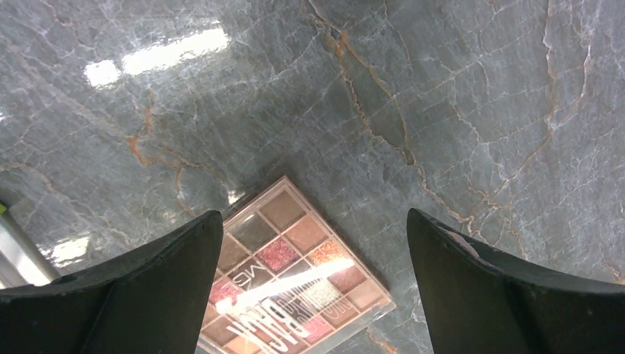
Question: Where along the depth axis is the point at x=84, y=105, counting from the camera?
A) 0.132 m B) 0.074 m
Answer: A

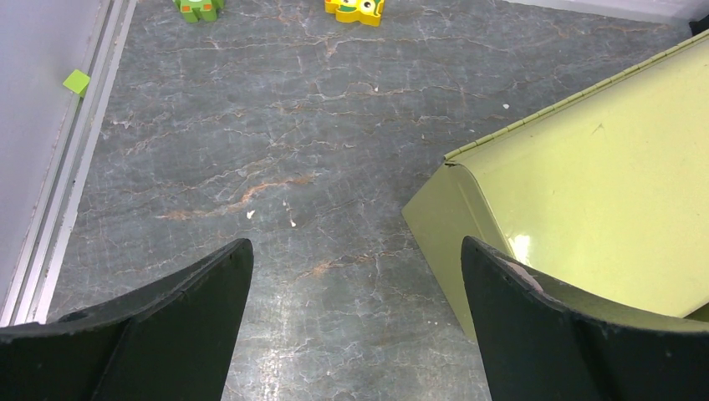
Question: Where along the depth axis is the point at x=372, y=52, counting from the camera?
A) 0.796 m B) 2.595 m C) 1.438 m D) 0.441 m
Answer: D

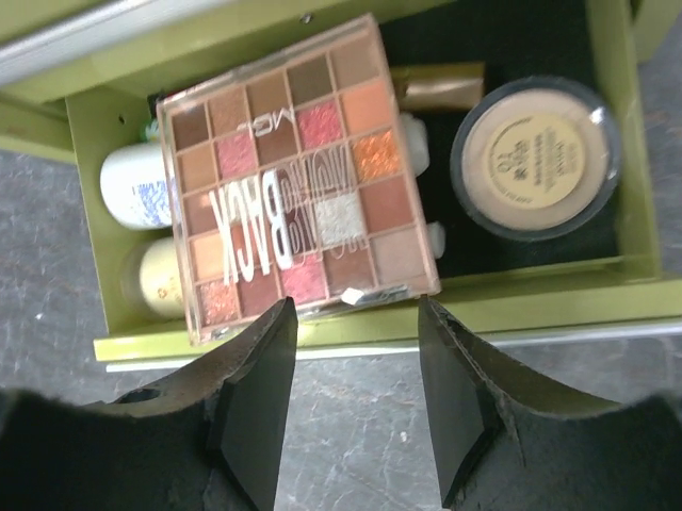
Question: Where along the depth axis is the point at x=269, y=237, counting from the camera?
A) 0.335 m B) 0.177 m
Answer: B

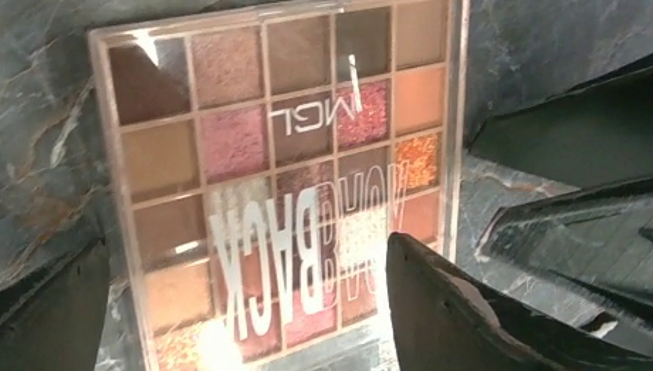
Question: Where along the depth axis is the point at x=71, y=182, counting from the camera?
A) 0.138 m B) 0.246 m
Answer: A

